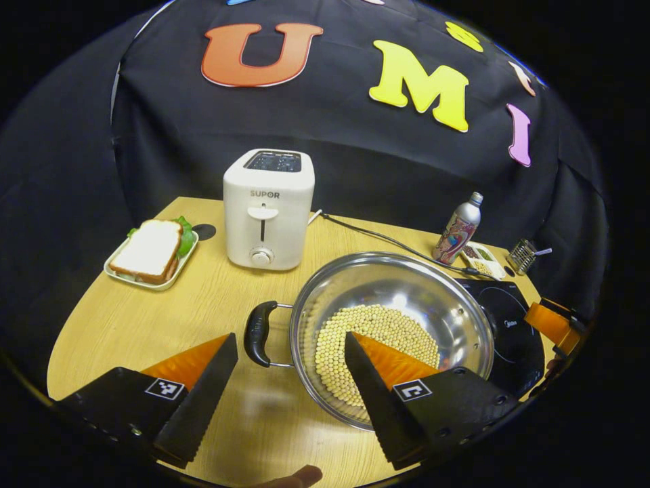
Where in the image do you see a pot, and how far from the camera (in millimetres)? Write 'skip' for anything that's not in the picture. x=394, y=325, 273 millimetres
